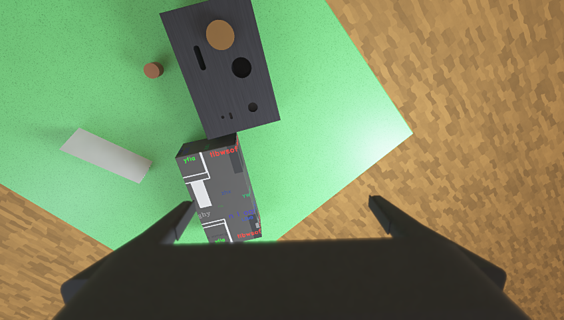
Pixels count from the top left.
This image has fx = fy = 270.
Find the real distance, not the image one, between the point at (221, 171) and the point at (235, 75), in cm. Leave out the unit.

17

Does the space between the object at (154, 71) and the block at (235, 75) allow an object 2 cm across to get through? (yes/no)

yes

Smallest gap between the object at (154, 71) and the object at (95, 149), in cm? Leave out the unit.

16

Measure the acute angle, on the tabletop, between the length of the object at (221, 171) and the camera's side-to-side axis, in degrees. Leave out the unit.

79

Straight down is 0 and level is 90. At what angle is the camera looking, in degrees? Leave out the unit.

25

